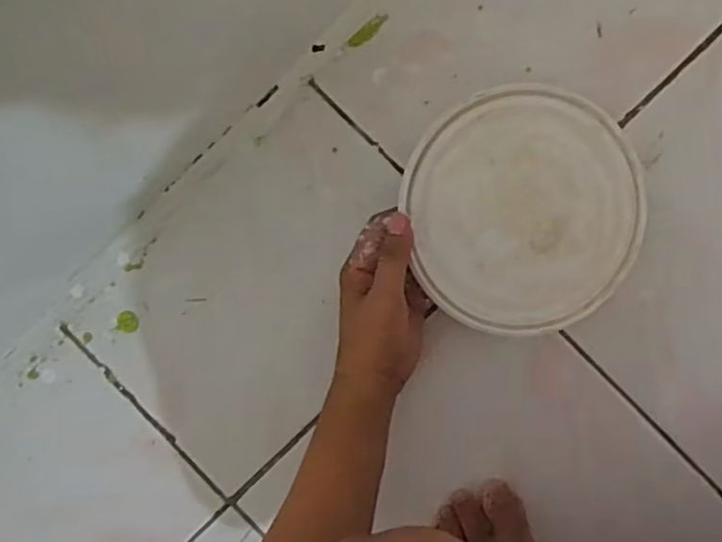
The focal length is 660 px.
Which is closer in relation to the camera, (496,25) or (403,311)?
(403,311)

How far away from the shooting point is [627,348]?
20.73 inches

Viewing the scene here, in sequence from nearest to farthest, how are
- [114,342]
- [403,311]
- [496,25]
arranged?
[403,311], [496,25], [114,342]

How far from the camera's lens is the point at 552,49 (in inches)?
20.31

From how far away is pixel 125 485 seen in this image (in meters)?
0.592

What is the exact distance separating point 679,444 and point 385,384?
0.819 feet

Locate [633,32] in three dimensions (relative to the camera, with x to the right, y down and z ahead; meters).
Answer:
(0.208, -0.182, 0.509)

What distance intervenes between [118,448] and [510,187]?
404 millimetres

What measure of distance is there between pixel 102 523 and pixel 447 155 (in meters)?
0.436

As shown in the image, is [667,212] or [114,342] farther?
[114,342]

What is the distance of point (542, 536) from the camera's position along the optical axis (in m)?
0.531

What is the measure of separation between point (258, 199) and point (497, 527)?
33.0 centimetres

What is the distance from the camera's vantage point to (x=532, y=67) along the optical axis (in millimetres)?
518

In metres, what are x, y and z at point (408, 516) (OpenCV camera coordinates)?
(0.038, 0.199, 0.537)

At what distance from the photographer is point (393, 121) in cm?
53.2

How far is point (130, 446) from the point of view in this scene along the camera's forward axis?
1.921 feet

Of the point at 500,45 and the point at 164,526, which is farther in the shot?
the point at 164,526

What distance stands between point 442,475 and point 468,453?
2.9 cm

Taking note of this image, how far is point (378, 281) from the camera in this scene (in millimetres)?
466

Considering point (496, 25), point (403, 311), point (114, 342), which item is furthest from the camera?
point (114, 342)

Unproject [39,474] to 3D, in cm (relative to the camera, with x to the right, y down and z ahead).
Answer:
(-30.4, 19.3, 62.6)

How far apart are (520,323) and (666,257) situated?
131 mm

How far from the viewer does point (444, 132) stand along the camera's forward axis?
47.6cm
